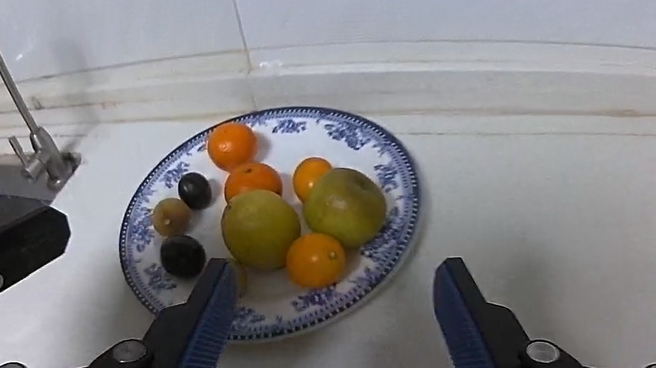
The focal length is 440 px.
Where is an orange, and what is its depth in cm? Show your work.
Pixel: (318, 258)
Edges: (286, 260), (346, 260)
Size in the image = 346 - 286 = 60 px
True size ≈ 3.4 cm
Depth = focal length * true size / size in the image = 440 * 3.4 / 60 = 24.9 cm
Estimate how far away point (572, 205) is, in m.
0.274
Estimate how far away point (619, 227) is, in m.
0.250
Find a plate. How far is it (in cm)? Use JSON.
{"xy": [275, 309], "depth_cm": 23.4}
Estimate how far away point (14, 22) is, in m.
0.400
